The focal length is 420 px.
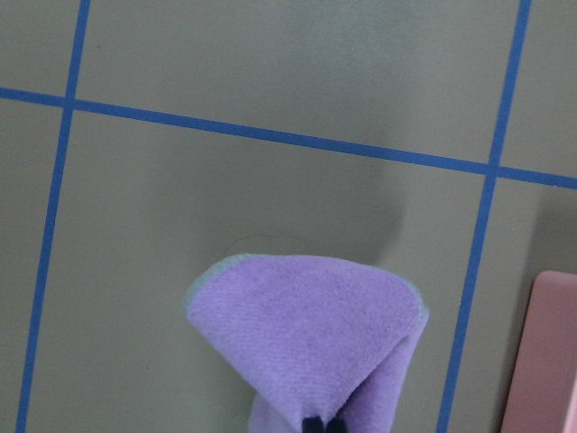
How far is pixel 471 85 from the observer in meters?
0.374

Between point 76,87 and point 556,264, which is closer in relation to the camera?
point 556,264

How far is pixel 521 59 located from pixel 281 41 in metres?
0.216

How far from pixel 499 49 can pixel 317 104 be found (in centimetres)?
16.8

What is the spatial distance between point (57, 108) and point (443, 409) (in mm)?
463

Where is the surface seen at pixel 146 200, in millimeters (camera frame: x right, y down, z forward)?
(-137, -14, 399)

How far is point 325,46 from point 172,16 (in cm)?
14.7

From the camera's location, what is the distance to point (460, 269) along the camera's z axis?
0.380 metres

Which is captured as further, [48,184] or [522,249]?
[48,184]

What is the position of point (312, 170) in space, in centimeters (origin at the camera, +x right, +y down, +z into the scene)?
(2.1, -4.2, 38.7)

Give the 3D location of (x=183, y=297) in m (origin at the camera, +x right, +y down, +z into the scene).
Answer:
(-0.102, 0.079, 0.400)

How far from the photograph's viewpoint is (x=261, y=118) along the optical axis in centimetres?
38.8

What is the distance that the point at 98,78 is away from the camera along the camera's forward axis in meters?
0.398

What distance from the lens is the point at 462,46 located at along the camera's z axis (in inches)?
14.72

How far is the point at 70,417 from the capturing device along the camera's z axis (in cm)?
41.1

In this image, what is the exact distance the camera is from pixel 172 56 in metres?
0.392

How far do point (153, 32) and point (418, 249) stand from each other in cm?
32.0

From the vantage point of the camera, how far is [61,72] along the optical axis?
40.0 centimetres

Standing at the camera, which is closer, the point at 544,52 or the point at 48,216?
the point at 544,52

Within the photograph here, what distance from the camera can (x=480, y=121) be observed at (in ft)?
1.230

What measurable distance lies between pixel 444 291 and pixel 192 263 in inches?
9.29
